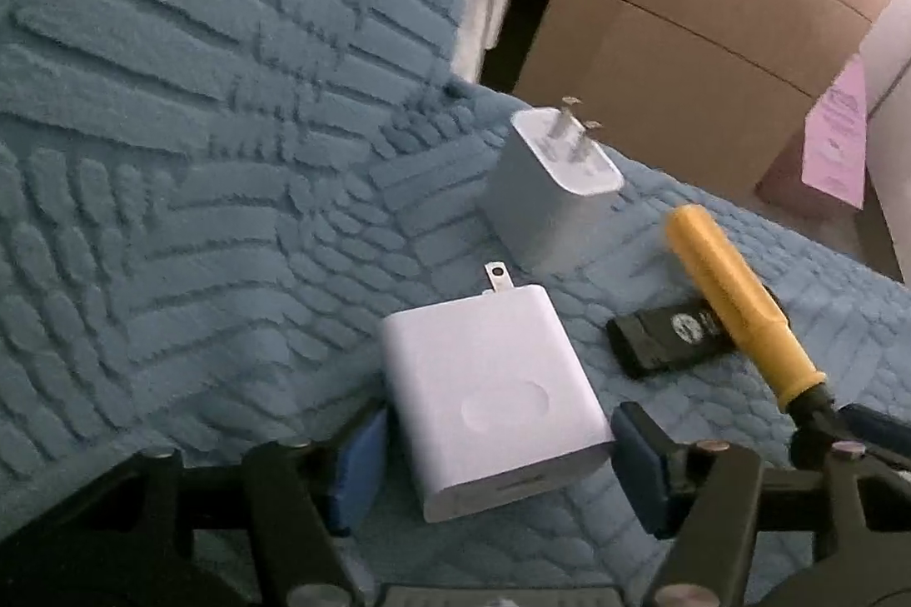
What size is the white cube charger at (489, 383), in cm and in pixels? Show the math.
Physical size: about 5.1 cm
Edge pixels: (464, 298), (524, 497)
Size in the image = sqrt((524 - 464)^2 + (497 - 298)^2) = 208 px
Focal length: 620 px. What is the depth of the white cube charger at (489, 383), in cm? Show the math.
Depth = focal length * physical size / size in the image = 620 * 5.1 / 208 = 15.2 cm
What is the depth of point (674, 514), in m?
0.10
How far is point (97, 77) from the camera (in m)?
0.08
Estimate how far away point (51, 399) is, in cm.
9.0
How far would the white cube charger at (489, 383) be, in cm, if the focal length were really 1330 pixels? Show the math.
Depth = focal length * physical size / size in the image = 1330 * 5.1 / 208 = 32.6 cm
